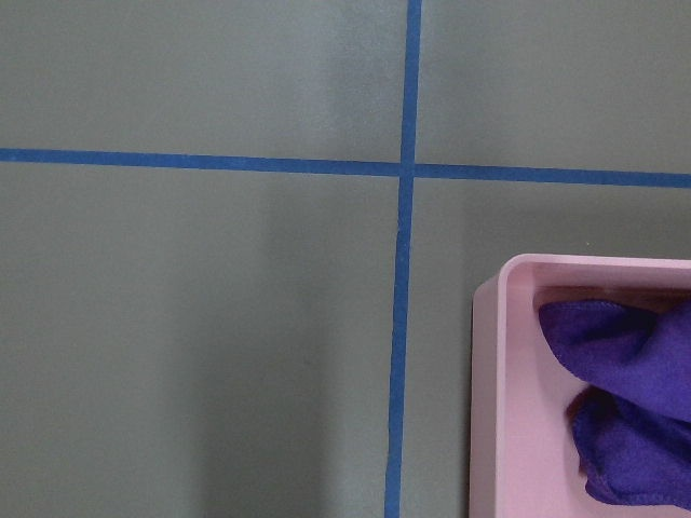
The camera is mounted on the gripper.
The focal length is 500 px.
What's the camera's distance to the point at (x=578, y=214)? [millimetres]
351 mm
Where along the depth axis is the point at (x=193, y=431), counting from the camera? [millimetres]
347 mm
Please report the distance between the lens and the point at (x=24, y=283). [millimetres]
362 mm
